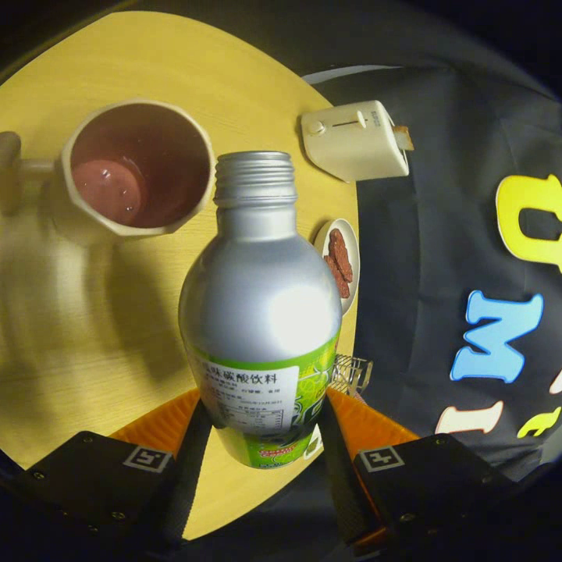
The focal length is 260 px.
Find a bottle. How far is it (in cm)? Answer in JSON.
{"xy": [259, 312], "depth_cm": 7.5}
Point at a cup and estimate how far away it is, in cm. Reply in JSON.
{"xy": [129, 176], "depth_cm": 18.5}
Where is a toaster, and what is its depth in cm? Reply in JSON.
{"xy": [356, 140], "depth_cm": 36.0}
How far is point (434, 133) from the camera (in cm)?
51.2
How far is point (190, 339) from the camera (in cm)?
8.6
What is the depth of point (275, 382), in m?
0.084
